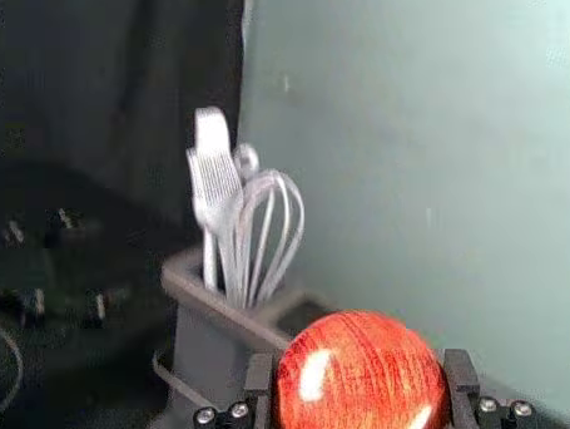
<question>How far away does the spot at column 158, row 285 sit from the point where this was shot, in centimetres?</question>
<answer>59.6cm</answer>
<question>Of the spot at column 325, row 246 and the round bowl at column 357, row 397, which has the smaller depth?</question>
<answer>The round bowl at column 357, row 397</answer>
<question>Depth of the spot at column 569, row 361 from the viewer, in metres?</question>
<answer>0.772m</answer>
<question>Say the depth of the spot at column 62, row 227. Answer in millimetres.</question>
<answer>436mm</answer>
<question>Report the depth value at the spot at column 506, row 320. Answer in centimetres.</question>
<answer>80.9cm</answer>
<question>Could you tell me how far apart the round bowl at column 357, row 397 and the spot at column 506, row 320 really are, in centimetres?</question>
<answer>76.6cm</answer>
